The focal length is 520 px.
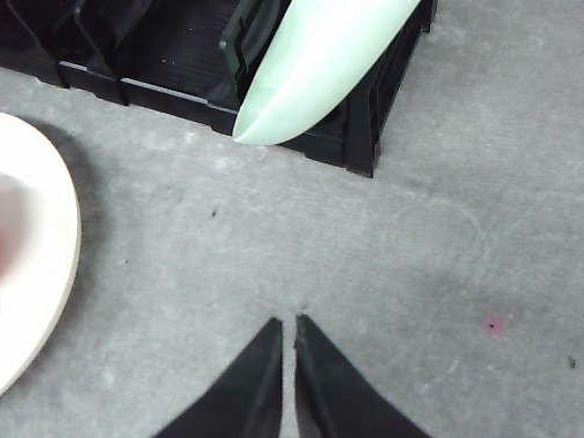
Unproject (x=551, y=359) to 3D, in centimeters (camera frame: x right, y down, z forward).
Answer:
(12.0, 6.5, 24.4)

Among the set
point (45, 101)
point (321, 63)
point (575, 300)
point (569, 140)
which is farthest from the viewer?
point (45, 101)

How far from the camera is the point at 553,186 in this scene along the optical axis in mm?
277

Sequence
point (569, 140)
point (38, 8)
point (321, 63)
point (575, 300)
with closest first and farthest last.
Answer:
point (321, 63) < point (575, 300) < point (569, 140) < point (38, 8)

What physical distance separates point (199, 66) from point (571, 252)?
0.247 meters

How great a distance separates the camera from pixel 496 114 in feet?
0.980

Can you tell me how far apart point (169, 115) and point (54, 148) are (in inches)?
2.83

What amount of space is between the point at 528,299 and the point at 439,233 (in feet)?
0.172

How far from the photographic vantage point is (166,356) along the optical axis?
274mm

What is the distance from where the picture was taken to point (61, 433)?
26.8 cm

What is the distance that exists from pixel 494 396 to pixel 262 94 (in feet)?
0.621

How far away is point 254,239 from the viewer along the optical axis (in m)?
0.292

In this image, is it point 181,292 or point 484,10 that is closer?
point 181,292

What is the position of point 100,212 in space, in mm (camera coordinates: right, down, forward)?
(-116, -4, 316)

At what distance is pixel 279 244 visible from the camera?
0.289 metres

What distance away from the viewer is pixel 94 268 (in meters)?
0.302

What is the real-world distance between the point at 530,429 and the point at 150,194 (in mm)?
234

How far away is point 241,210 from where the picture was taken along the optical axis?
0.986 ft

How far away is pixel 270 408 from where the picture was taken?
9.3 centimetres

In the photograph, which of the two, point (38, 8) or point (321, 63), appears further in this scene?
point (38, 8)

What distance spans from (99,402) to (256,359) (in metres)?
0.204

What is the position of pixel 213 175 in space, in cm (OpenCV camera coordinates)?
(-4.8, -2.6, 31.2)
